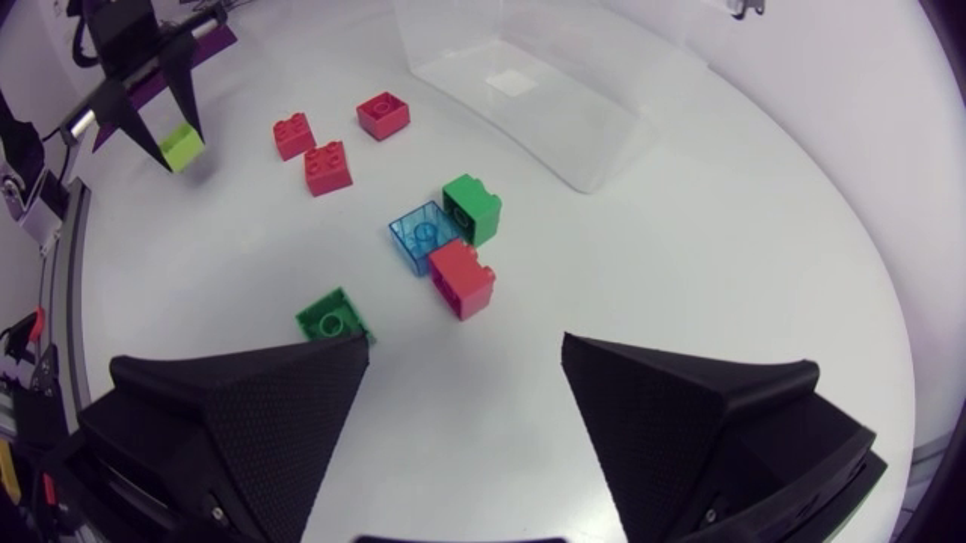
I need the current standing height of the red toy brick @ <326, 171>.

23 millimeters

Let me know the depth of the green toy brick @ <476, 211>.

191 millimeters

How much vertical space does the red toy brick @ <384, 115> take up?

23 millimeters

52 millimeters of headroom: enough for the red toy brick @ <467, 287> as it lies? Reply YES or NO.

YES

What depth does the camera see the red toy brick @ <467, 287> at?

168 millimeters

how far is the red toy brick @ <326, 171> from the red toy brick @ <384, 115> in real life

68 millimeters

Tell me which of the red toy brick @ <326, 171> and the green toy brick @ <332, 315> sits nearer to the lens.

the green toy brick

